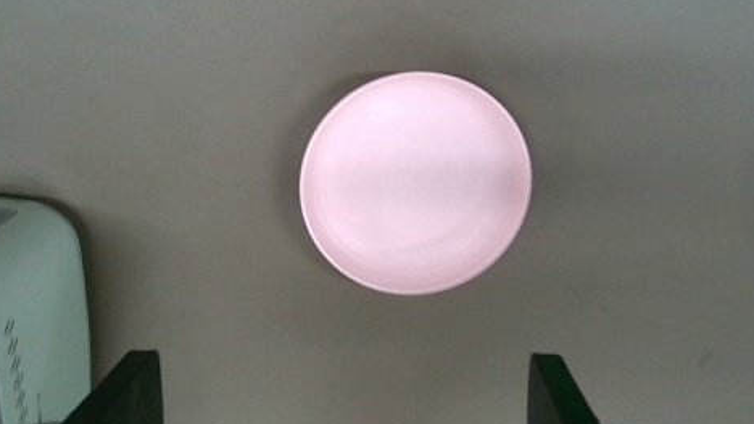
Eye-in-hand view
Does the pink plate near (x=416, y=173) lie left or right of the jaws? right
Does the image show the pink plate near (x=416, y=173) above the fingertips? yes
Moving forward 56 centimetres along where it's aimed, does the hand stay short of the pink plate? no
